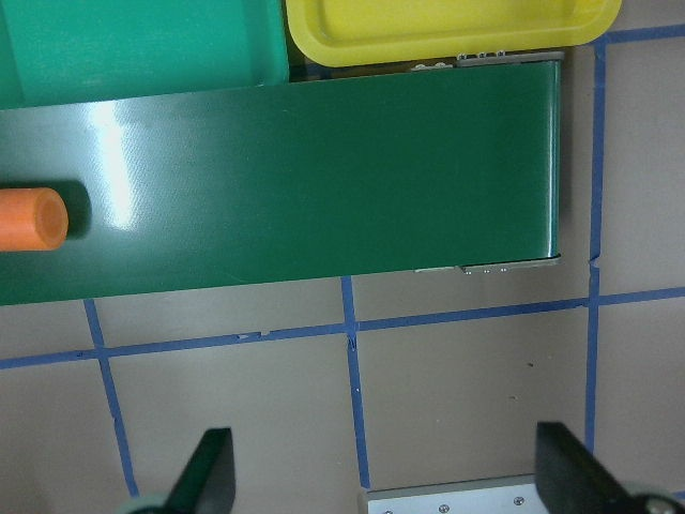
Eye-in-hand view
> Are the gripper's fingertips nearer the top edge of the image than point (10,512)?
Yes.
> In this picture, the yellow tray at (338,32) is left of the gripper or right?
Left, that's it.
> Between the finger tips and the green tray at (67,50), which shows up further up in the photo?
The green tray at (67,50) is further up in the photo.
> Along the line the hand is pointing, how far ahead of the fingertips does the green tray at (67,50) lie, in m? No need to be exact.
Something like 0.28 metres.
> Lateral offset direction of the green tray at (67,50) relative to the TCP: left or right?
Easy: left.
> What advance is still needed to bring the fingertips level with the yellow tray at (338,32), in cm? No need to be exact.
Estimated 28 centimetres.
